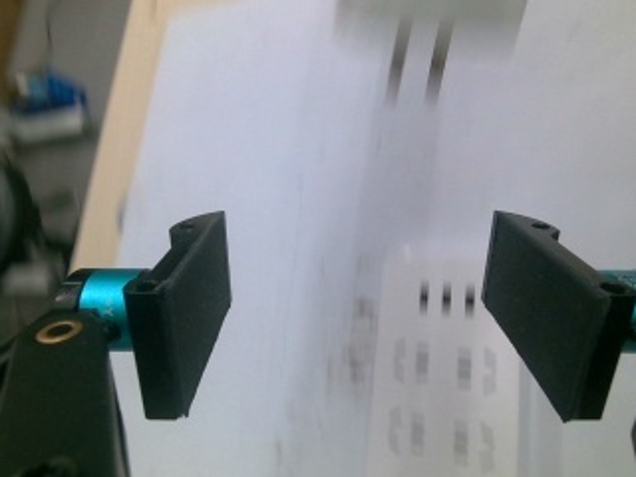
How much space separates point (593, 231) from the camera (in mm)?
273

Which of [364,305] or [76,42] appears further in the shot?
[76,42]

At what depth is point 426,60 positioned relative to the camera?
348 mm

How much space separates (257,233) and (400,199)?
0.417 feet

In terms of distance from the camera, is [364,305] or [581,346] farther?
[364,305]

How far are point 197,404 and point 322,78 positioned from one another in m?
0.302

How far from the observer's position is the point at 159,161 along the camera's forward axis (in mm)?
445

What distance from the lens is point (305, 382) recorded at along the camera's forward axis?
1.075 feet

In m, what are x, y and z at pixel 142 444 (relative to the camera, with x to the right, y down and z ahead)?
(-0.154, 0.180, 0.375)

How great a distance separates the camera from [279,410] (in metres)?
0.331

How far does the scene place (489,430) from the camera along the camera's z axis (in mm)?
247

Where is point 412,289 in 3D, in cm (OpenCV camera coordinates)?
(6.2, 3.3, 28.3)

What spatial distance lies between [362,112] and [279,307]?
0.175 meters

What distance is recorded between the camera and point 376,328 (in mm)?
315

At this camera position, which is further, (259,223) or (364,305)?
(259,223)

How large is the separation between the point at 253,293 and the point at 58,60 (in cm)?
177.0

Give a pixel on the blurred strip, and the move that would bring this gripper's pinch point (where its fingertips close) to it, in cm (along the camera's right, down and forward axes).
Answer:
[436,388], offset (6.2, 9.0, 15.2)

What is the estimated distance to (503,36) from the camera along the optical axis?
1.069 ft
